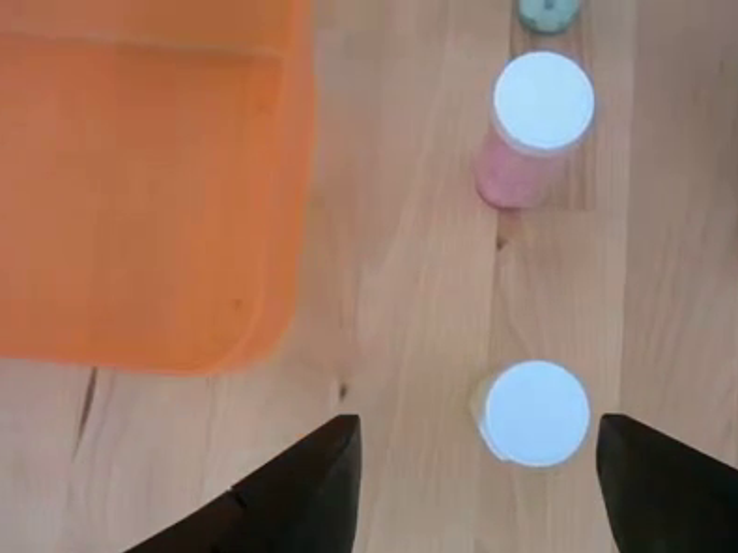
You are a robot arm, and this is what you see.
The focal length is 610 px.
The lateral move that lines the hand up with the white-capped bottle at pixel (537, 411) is 1.9 centimeters right.
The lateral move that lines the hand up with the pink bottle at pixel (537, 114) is 2.0 centimeters right.
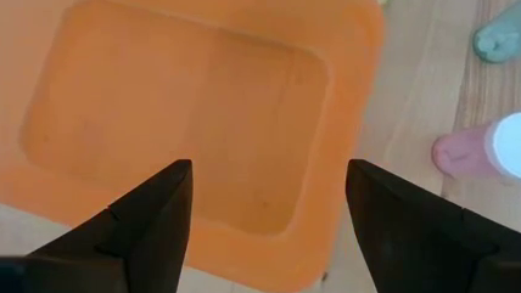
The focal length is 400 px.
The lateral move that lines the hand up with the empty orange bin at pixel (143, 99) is 6.2 centimeters left.
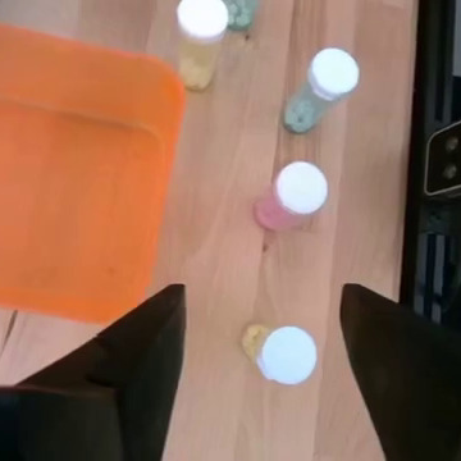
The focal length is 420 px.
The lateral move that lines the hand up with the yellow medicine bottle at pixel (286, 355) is 1.9 centimeters right.
